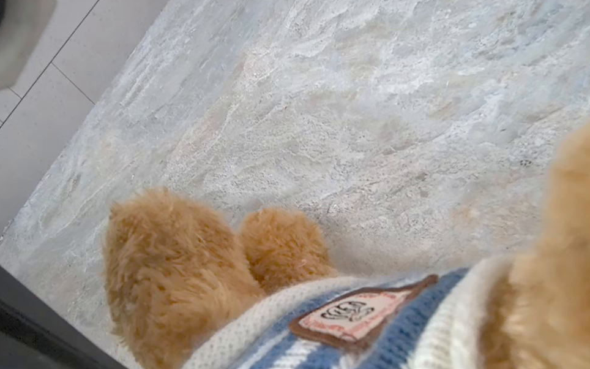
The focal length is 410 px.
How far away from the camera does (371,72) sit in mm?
357

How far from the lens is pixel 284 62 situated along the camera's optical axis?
1.393ft

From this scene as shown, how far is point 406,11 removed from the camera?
0.379 meters

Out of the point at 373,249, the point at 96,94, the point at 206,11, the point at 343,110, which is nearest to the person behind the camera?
the point at 373,249

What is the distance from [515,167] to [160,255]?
0.205 metres

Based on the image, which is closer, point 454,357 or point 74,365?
point 454,357

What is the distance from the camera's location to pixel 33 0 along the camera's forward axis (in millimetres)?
107

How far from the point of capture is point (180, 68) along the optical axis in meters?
0.516

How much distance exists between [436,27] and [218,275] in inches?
10.97

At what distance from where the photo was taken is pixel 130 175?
439 millimetres

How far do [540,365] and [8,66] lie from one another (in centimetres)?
13.1

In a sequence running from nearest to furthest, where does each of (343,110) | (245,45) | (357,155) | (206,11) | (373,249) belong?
(373,249), (357,155), (343,110), (245,45), (206,11)

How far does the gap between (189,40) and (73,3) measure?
190 millimetres

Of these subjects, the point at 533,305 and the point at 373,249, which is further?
the point at 373,249

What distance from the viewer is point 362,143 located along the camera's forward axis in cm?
31.6

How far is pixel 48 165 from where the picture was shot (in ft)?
1.962

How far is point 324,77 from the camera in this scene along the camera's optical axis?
0.382 m

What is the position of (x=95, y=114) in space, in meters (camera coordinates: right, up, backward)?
(-0.250, 0.075, -0.558)

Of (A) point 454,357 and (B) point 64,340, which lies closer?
(A) point 454,357

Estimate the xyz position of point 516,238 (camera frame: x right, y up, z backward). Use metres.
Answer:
(0.121, -0.029, -0.221)

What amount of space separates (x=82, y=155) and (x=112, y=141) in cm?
4.9

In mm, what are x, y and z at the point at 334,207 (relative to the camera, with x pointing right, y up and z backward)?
(27, -18, -292)

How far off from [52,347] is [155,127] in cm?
39.5
